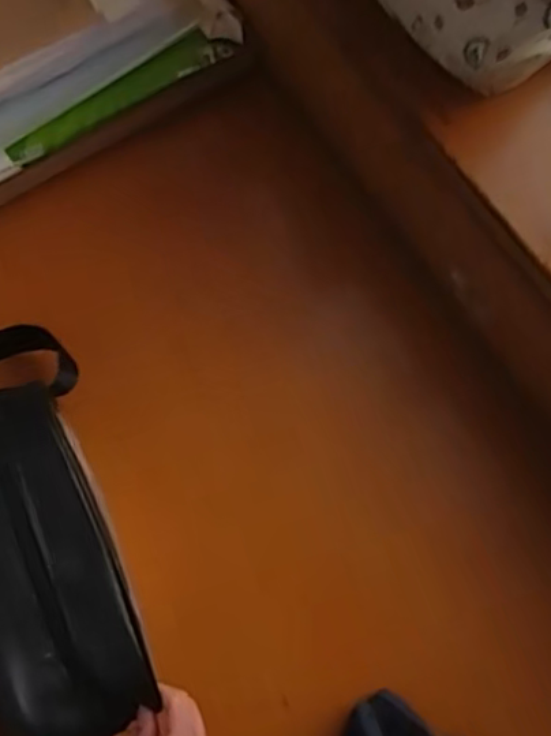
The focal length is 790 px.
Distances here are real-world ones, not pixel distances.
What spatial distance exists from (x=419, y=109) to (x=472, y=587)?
356 mm

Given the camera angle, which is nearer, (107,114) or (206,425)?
(107,114)

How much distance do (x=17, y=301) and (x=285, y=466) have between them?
0.261 meters

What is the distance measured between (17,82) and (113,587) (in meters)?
0.391

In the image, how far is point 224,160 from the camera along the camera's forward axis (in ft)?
2.188

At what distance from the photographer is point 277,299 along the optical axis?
0.692 m

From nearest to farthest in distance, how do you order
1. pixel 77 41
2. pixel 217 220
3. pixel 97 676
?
1. pixel 97 676
2. pixel 77 41
3. pixel 217 220

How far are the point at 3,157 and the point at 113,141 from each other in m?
0.097

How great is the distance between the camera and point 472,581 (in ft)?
2.089

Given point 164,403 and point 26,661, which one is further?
point 164,403

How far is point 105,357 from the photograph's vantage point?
655 millimetres

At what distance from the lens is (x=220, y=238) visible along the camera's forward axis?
68.0 cm

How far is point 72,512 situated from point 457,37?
0.367 metres

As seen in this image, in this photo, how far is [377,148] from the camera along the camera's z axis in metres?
0.607

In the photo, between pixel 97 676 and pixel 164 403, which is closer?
pixel 97 676

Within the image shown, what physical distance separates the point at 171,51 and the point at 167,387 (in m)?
0.277

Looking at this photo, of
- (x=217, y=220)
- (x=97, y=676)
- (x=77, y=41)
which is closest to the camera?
(x=97, y=676)

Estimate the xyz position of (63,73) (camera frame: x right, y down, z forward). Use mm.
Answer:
(-170, -236, 597)

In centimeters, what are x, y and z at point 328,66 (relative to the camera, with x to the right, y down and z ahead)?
(4.1, -24.5, 63.3)

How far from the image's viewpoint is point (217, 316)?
0.684 m

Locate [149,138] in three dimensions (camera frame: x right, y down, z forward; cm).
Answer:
(-10.8, -19.5, 64.6)

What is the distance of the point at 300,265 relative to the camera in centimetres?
69.0

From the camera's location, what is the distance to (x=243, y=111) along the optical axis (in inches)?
25.77
